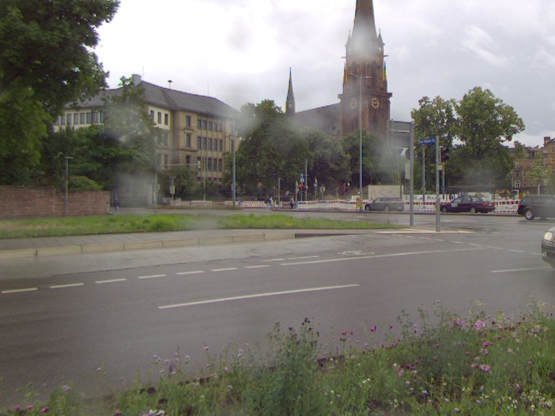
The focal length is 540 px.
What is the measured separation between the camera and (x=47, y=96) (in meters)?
20.1

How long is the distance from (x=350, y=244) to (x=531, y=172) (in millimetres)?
39874

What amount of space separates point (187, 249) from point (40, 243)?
144 inches

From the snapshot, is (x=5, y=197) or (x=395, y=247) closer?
(x=395, y=247)

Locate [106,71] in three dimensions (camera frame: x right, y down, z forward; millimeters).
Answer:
(-19145, -14786, 61357)

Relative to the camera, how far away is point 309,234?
53.4 ft

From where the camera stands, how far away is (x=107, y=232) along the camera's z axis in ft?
52.4

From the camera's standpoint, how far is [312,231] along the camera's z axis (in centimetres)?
1674

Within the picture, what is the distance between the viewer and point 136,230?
16.6 metres

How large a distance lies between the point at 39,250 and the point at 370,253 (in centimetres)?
791

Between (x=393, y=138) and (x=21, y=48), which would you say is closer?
(x=21, y=48)

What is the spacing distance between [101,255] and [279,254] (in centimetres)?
496

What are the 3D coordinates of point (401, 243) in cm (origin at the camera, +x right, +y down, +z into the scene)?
(316, 87, 1360)

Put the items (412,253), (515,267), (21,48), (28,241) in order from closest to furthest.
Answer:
(515,267) < (412,253) < (28,241) < (21,48)

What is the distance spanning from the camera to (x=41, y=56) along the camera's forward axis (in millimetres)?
18393

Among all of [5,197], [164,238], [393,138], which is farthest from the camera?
[5,197]

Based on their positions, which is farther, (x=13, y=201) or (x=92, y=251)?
(x=13, y=201)

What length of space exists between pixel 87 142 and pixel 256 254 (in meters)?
51.5

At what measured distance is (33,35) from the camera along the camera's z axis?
17356 mm

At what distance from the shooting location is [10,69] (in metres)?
19.1

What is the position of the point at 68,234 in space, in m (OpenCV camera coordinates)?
(-5.78, 0.69, 15.51)

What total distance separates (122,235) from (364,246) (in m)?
6.57

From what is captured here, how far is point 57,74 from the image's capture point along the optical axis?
65.2 feet
